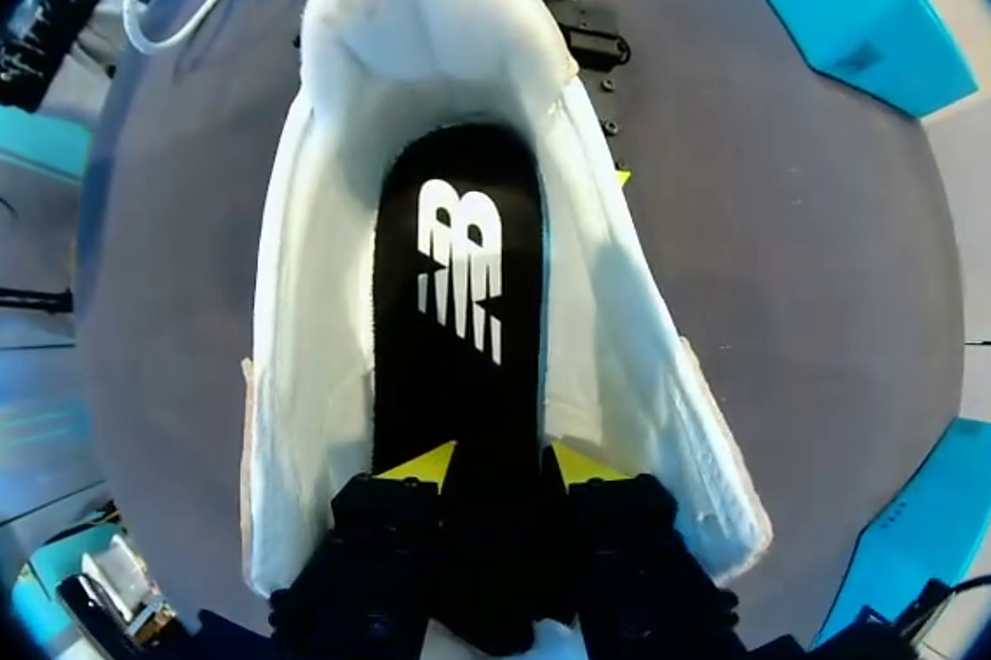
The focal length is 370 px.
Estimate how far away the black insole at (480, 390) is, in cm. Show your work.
Real size ≈ 5.5 cm
Opposite edges: (377, 390), (539, 390)
Size in the image = 539 - 377 = 162 px
Depth = focal length * real size / size in the image = 370 * 5.5 / 162 = 12.6 cm
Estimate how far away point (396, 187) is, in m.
0.117
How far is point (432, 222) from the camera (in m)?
0.117
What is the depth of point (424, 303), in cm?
11.7
